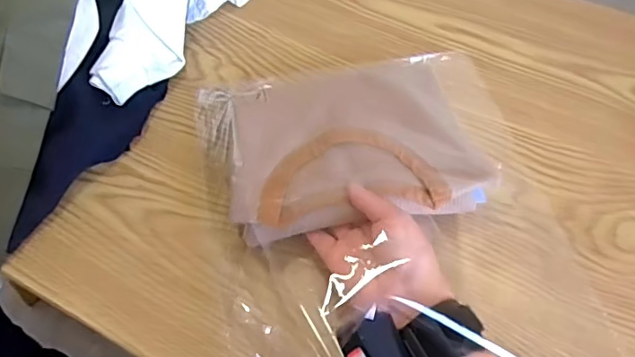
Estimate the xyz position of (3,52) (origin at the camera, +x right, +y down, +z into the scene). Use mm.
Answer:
(-270, -108, 444)

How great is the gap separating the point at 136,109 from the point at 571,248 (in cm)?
42.0

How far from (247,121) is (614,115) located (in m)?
0.370

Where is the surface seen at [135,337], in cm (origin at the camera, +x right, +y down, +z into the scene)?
(-14.0, 12.3, 40.0)

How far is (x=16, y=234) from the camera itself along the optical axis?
434 millimetres

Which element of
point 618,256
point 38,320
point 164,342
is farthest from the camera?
point 38,320

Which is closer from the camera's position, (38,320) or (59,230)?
(59,230)

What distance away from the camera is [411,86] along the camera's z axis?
48.9 cm

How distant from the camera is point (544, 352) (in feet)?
1.278

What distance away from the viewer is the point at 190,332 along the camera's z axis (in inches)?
15.92

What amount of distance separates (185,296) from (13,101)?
0.225 metres

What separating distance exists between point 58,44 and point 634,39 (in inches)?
24.54

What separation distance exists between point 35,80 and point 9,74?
0.021m

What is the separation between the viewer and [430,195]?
0.411 metres

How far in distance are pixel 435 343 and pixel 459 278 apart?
0.385ft

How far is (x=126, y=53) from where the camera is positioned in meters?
0.507

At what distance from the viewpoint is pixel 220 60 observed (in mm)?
571

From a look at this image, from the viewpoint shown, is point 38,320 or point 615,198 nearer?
point 615,198

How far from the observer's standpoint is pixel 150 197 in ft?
1.547

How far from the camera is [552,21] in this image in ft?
2.051

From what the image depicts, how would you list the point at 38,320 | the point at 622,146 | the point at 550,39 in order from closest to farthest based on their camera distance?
the point at 622,146 < the point at 550,39 < the point at 38,320

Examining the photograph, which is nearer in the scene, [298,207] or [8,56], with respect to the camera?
[298,207]

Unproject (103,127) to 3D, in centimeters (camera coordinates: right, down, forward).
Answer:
(-20.2, -4.8, 48.9)
